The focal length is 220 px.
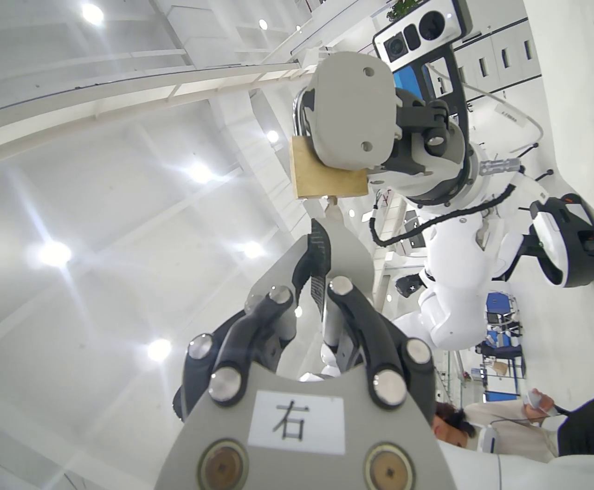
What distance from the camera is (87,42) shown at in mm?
2461

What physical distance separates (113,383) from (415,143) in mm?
3454

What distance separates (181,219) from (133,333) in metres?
1.523

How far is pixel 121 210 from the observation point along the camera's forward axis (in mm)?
2546

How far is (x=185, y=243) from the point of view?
3.072 m

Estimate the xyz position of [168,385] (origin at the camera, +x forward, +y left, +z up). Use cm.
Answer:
(262.8, 168.4, -192.6)

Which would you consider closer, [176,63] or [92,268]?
[92,268]

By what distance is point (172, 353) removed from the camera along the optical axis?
106.04 inches

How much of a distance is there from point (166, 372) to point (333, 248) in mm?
3525

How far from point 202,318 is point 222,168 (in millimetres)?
2329

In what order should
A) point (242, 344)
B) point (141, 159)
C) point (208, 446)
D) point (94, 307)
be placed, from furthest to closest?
point (141, 159)
point (94, 307)
point (242, 344)
point (208, 446)

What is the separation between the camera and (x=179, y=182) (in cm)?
309.9

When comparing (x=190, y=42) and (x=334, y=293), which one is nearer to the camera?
(x=334, y=293)

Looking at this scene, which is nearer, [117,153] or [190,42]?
[117,153]

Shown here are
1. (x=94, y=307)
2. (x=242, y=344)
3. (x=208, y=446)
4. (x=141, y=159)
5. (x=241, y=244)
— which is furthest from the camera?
(x=241, y=244)

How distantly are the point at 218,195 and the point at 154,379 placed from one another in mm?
2625

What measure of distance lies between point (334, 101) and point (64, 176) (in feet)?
10.878

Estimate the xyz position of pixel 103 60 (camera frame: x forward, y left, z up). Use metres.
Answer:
(2.572, 2.573, 2.204)

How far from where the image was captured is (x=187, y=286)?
117.54 inches

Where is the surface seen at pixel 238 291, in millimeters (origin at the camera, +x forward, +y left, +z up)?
(3581, 1025, -962)

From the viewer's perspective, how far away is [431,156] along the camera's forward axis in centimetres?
14.7

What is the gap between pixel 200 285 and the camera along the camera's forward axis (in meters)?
3.127

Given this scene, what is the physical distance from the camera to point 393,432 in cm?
5.5
